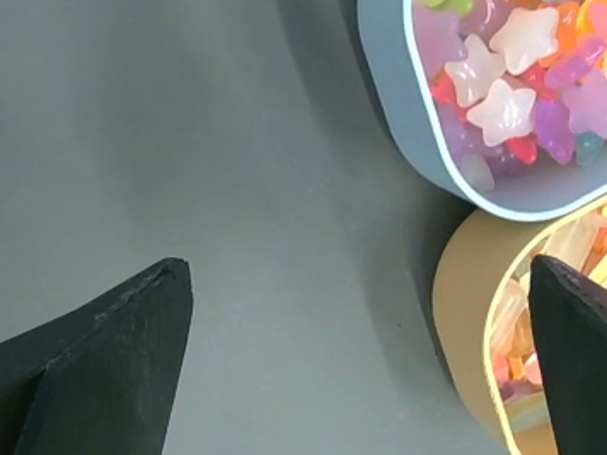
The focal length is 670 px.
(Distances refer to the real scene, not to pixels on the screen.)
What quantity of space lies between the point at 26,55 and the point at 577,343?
6.08 inches

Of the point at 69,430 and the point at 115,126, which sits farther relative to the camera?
the point at 115,126

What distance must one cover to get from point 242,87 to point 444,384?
13.5 centimetres

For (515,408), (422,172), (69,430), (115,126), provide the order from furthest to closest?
(515,408), (422,172), (115,126), (69,430)

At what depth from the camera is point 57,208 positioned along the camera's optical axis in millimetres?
195

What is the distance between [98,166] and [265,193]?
0.165 ft

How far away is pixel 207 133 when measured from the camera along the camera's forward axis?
20.1 cm

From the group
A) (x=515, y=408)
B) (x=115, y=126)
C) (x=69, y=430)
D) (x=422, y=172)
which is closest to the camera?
(x=69, y=430)

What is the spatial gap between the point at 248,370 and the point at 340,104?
9.3 centimetres

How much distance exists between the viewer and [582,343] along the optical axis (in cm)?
11.1

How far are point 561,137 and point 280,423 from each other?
0.448 ft

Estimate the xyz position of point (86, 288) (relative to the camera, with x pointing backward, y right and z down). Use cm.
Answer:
(-20.3, -6.4, 1.8)

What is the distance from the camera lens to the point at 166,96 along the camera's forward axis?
19.5 centimetres

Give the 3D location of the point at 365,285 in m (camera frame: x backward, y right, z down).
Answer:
(-0.232, 0.022, 0.020)

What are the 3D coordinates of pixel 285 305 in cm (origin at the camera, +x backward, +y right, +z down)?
(-22.4, -0.6, 2.6)

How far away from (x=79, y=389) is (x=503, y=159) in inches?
6.08

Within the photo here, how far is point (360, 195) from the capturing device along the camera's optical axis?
0.728ft

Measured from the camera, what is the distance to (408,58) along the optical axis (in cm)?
17.5

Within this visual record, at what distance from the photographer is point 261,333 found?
0.737 ft

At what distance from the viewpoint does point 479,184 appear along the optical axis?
0.202 metres

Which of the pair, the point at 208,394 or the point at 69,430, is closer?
the point at 69,430

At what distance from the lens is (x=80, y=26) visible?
183 mm

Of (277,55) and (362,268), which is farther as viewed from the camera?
(362,268)
